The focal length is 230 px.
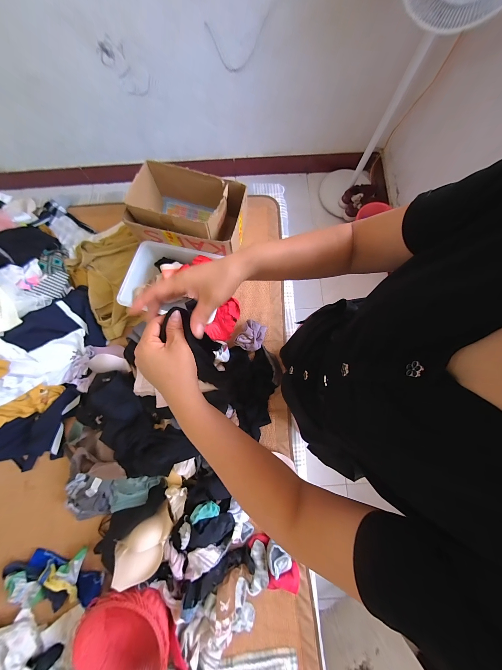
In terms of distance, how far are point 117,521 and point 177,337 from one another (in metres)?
0.842

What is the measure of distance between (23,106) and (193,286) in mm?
1766

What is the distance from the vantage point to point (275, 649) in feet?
2.326

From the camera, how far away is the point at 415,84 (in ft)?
3.342

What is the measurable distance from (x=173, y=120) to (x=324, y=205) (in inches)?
42.30

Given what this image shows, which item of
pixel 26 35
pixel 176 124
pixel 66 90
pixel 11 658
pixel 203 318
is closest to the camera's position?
pixel 203 318

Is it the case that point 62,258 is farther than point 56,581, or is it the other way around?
point 62,258

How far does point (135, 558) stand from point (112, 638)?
0.303 m

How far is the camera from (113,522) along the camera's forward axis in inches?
29.31

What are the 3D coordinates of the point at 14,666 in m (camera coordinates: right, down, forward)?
(-0.694, 0.973, 0.663)

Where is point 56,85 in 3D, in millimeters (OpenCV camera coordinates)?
(-938, -1200, 1086)

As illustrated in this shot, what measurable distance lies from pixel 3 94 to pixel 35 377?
1421 mm

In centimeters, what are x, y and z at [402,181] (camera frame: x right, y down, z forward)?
(98.1, -99.5, 146.0)

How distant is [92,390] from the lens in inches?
32.24

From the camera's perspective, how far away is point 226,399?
0.762 m

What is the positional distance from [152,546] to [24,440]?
1.916 ft

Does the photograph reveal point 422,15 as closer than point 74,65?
Yes

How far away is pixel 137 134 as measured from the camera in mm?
1344

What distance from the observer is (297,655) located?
2.279 feet

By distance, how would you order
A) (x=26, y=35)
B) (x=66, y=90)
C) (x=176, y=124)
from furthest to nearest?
(x=176, y=124)
(x=66, y=90)
(x=26, y=35)

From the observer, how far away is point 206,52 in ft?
3.382

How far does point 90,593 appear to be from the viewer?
71.8cm
